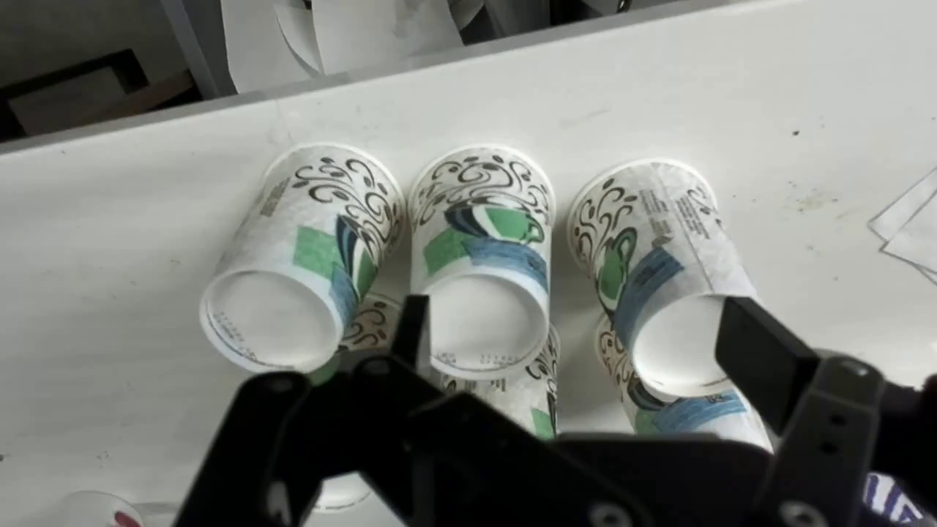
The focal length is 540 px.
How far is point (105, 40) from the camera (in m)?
1.062
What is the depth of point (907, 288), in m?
0.346
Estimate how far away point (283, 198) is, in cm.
25.6
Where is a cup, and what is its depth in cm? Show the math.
Pixel: (483, 206)
Opposite edges: (411, 265), (549, 260)
Apparent size = √((549 − 411)² + (265 − 260)²) = 138 px
Physical size ≈ 6.3 cm
Distance = focal length × physical size / apparent size = 540 × 6.3 / 138 = 24.7 cm
